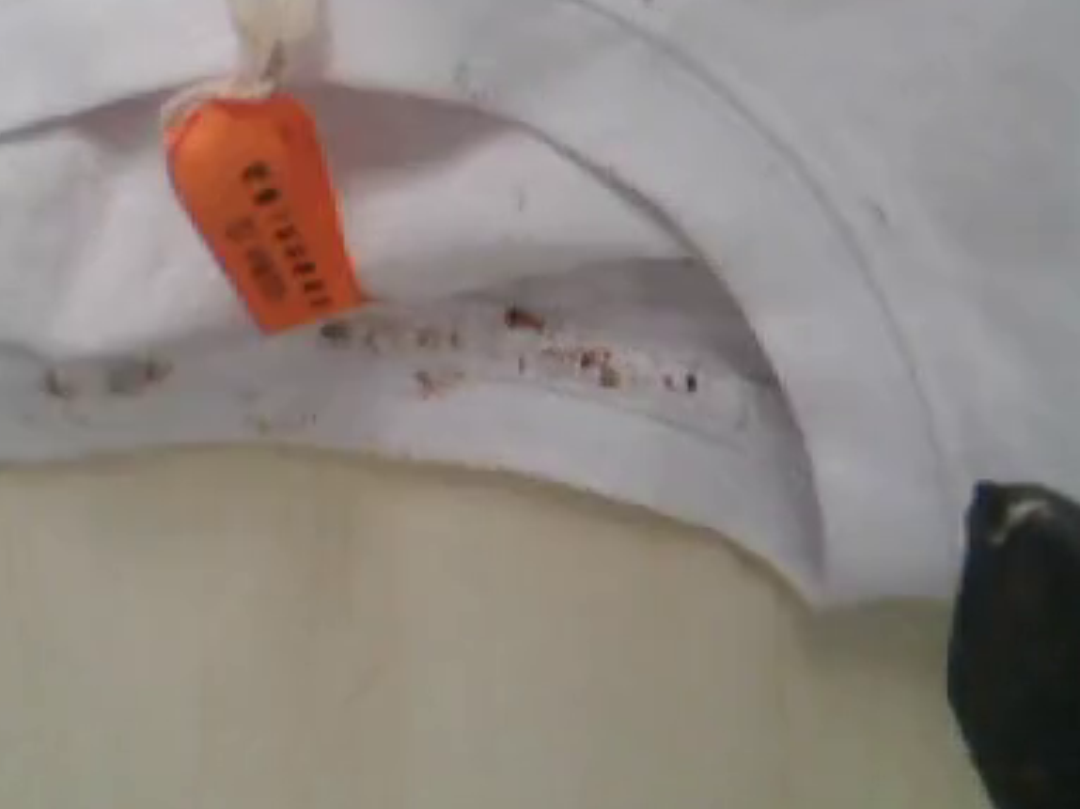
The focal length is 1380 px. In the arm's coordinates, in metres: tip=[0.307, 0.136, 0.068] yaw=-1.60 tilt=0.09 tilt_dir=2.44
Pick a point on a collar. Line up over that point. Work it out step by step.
Collar: pixel (353, 26)
Where the gripper would land: (447, 182)
Gap right in the picture ~ -0.013 m
Gap up in the picture ~ 0.023 m
Picture right, in the arm's axes = (cos(yaw), sin(yaw)) = (cos(-1.60), sin(-1.60)) = (-0.029, -1.000)
Picture up, in the arm's axes = (-sin(yaw), cos(yaw)) = (1.000, -0.029)
Move = gap right * picture right + gap up * picture up = -0.013 * (-0.029, -1.000) + 0.023 * (1.000, -0.029) = (0.023, 0.012) m
Target = tip + move = (0.307, 0.136) + (0.023, 0.012) = (0.330, 0.148) m
Distance to move = sqrt(0.023**2 + 0.012**2) = 0.026 m
Lined up before moving (within 0.02 m)? 0.026 >= 0.02, so no
